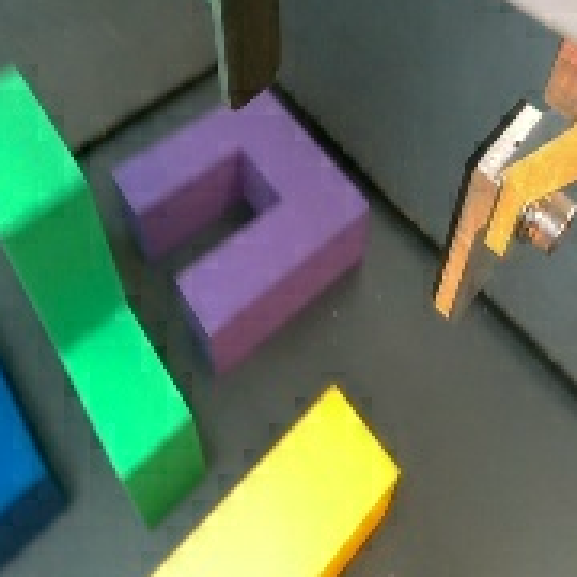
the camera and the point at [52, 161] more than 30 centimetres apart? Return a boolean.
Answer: False
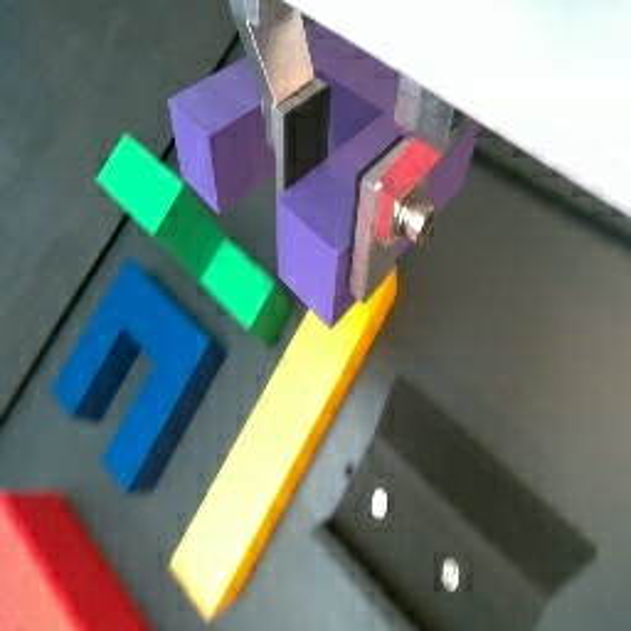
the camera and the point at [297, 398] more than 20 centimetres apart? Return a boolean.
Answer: True
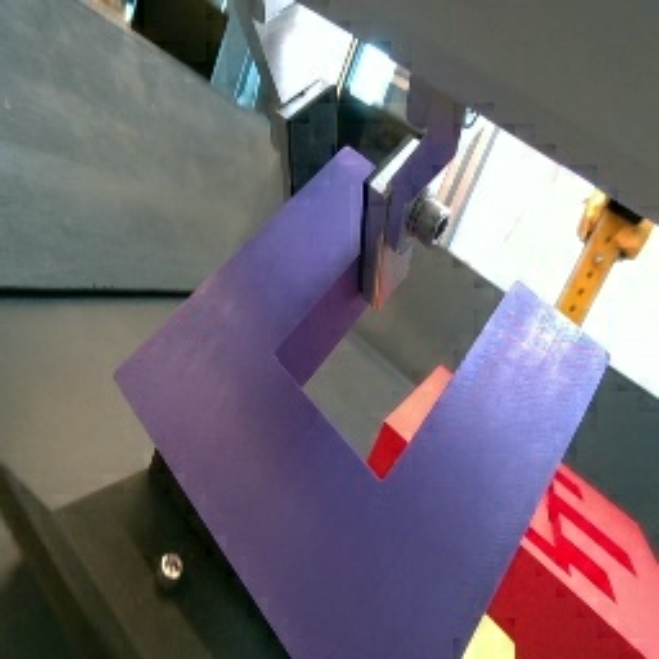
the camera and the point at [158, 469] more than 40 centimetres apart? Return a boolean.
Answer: False
